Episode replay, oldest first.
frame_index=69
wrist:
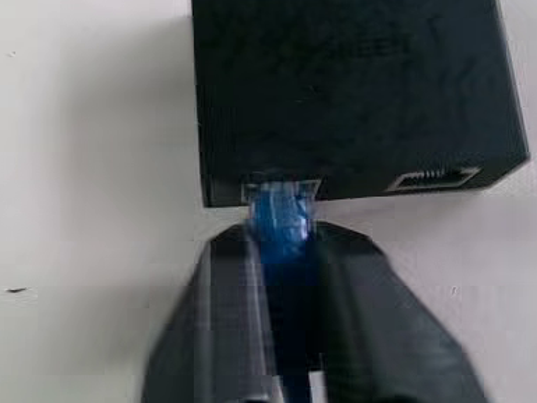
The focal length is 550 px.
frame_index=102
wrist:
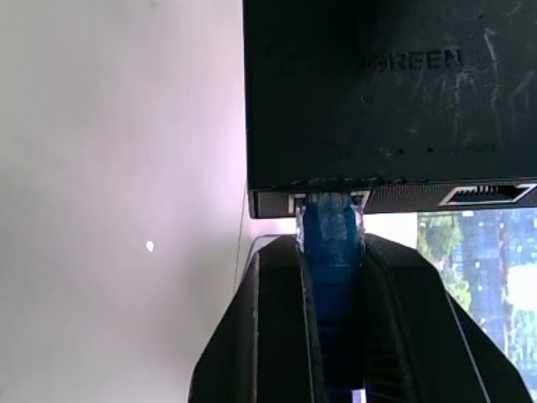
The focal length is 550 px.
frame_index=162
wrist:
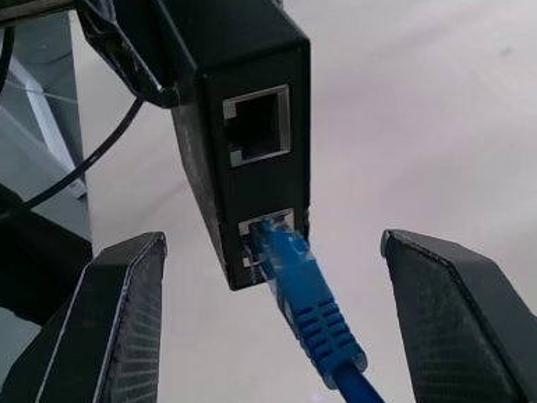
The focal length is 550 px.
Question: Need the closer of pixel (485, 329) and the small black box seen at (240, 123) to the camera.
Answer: pixel (485, 329)

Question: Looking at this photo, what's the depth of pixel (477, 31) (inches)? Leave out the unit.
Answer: 11.8

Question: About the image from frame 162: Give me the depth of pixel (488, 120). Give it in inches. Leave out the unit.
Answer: 10.4

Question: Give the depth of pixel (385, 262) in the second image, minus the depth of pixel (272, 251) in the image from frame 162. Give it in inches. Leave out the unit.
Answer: -0.8

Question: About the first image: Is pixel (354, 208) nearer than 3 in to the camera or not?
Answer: no

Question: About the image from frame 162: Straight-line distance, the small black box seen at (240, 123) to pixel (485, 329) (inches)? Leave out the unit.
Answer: 2.0

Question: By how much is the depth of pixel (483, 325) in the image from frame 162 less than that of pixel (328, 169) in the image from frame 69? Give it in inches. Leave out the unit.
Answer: 0.9

